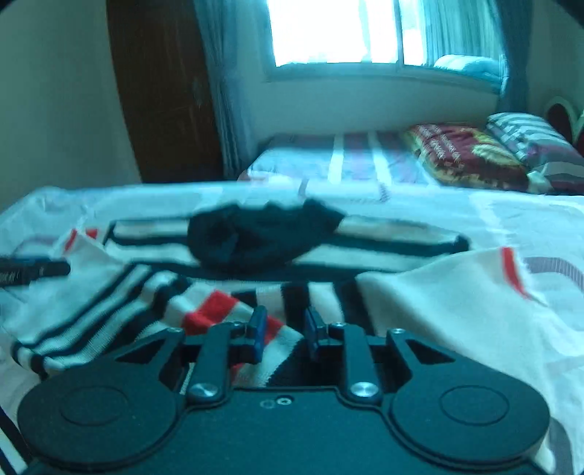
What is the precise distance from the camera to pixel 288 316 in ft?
0.59

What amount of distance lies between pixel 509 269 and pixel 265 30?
180.9cm

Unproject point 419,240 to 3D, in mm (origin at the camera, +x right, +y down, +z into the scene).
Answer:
(120, -7, 225)

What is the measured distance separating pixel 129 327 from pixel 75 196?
0.50m

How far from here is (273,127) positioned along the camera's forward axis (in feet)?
5.35

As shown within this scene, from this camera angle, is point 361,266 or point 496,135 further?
point 496,135

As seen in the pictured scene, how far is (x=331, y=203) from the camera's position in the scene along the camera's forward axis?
296 mm

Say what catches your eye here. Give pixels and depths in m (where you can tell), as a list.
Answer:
- black collar (263,238): 0.250 m
- bright window (328,29)
- red quilt (464,154): 0.894 m
- sweater (226,292)
- dark wooden door (164,91): 1.561 m

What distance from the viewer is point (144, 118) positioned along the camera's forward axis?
1.70 metres

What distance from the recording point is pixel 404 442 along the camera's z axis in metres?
0.04

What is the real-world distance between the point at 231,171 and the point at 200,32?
1000 millimetres

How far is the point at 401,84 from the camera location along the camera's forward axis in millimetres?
1332

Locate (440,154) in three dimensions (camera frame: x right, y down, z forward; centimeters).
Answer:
(62.3, -38.4, 92.4)

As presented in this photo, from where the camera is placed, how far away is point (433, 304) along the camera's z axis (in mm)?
159

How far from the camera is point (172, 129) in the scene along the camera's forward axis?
1.73 metres

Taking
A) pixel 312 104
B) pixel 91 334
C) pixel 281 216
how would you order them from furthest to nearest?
pixel 312 104
pixel 281 216
pixel 91 334

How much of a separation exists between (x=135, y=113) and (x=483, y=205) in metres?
2.26

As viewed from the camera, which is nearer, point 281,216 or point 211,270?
point 211,270
